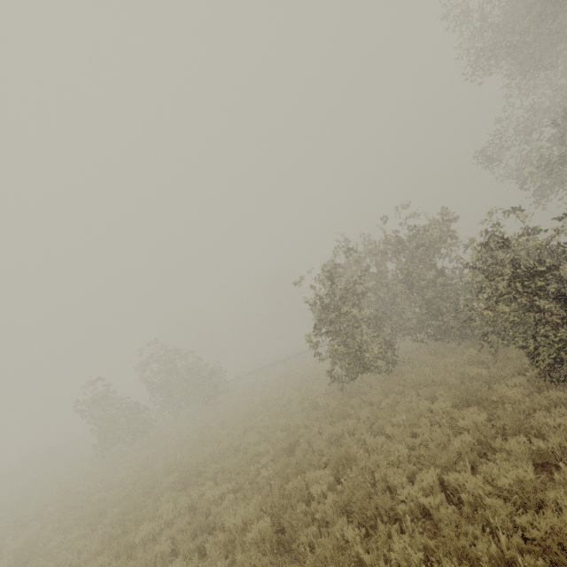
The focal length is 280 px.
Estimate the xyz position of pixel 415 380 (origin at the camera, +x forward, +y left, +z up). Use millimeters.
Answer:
(10906, -5095, -3732)

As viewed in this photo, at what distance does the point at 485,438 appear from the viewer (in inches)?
250

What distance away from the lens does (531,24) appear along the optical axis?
12.3 meters

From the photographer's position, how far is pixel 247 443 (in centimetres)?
1189

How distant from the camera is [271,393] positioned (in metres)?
20.2

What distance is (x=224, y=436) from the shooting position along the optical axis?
534 inches

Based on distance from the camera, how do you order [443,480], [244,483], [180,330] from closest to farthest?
[443,480]
[244,483]
[180,330]

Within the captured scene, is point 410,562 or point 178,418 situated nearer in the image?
point 410,562

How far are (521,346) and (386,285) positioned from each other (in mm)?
8364

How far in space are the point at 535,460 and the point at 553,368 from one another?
84.1 inches

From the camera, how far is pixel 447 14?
46.0 feet

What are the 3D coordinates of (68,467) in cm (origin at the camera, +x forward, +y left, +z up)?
(2272, 1722, -1473)

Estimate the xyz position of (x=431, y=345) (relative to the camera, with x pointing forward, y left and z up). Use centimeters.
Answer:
(1534, -798, -333)

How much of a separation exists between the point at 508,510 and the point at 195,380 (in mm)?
22377

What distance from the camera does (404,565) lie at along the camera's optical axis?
4.04 meters

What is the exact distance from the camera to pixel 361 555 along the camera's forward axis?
185 inches

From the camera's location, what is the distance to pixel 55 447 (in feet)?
109

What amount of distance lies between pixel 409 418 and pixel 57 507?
54.4 feet

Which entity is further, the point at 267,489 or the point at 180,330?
the point at 180,330

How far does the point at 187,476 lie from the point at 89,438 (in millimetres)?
34783

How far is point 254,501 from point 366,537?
2897mm

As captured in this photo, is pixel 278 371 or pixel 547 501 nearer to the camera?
pixel 547 501

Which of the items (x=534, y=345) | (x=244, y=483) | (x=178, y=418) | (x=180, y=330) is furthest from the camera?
(x=180, y=330)
